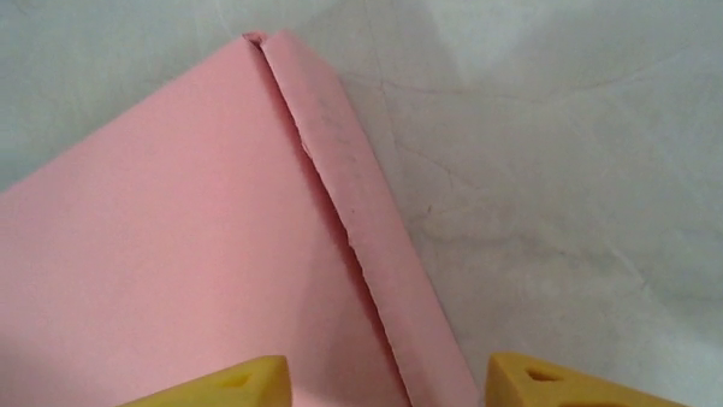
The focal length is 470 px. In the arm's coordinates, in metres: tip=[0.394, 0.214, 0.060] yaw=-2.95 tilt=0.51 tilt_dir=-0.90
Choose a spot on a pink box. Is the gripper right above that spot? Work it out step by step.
Pink box: pixel (220, 230)
Going straight down, the gripper lands at: (391, 374)
Gap right in the image ≈ -0.039 m
Gap up in the image ≈ 0.029 m
Image right, in the arm's axes = (cos(yaw), sin(yaw)) = (cos(-2.95), sin(-2.95)) = (-0.982, -0.190)
Image up, in the arm's axes = (-sin(yaw), cos(yaw)) = (0.190, -0.982)
Move = gap right · image right + gap up · image up = -0.039 · (-0.982, -0.190) + 0.029 · (0.190, -0.982) = (0.044, -0.021) m
Target = tip + move = (0.394, 0.214) + (0.044, -0.021) = (0.438, 0.193) m
Distance to move = √(0.044² + (-0.021)²) = 0.049 m
Lined up (within 0.02 m)? 0.049 ≥ 0.02, so no
